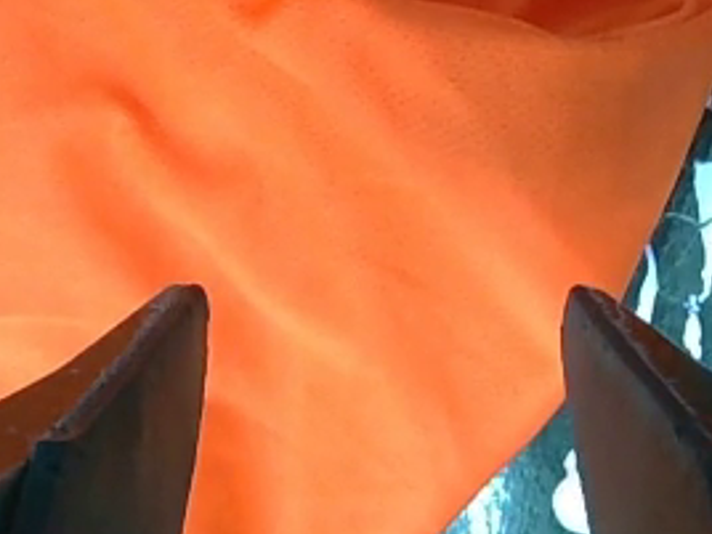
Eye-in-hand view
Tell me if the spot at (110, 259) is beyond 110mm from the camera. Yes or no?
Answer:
Yes
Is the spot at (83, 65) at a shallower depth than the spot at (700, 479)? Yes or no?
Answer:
No
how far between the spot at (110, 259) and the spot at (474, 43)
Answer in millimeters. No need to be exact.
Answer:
108mm
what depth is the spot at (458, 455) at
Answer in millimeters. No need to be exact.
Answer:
217mm
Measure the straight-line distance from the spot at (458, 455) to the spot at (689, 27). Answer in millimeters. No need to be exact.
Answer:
103mm
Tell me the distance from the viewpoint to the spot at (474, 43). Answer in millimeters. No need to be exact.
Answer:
154mm
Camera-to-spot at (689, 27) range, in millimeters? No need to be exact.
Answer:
153mm
